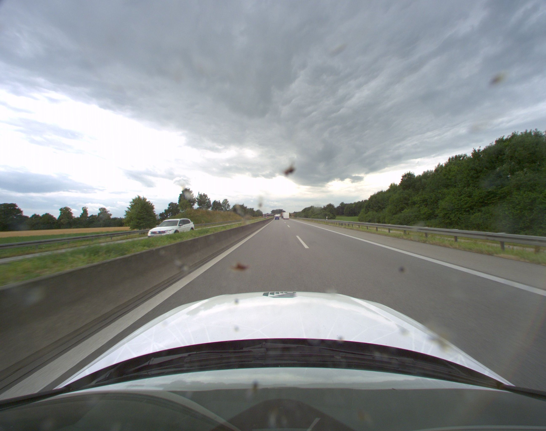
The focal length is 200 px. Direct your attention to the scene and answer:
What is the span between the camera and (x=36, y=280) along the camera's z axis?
2.47 m

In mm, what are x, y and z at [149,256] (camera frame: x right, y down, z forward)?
(-2878, 949, 4604)

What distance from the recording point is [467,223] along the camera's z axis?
3373cm

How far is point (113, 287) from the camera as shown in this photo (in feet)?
11.6

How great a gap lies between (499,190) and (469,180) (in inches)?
297

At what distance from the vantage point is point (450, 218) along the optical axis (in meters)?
36.6

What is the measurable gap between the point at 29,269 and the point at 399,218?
56.0 m

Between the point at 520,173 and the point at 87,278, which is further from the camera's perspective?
the point at 520,173

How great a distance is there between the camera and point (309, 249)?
905 centimetres

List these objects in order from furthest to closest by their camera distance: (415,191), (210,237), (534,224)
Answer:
(415,191) > (534,224) > (210,237)

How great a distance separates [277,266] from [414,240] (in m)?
9.20

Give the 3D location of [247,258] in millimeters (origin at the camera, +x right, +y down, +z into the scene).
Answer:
(-1067, 1594, 7523)

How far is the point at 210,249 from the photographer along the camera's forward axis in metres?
8.22

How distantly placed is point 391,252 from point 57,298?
920 cm

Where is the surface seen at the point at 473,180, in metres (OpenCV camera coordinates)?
(36.90, -6.25, 38.26)

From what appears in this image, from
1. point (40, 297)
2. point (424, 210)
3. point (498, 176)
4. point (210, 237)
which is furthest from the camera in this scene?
point (424, 210)

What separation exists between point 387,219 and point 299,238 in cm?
5153

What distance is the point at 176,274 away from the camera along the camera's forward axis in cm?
533

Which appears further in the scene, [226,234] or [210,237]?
[226,234]

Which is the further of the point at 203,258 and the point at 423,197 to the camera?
the point at 423,197

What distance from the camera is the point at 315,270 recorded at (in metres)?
5.57

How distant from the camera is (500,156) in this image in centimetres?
3303

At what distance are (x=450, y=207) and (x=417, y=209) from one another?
9.19m
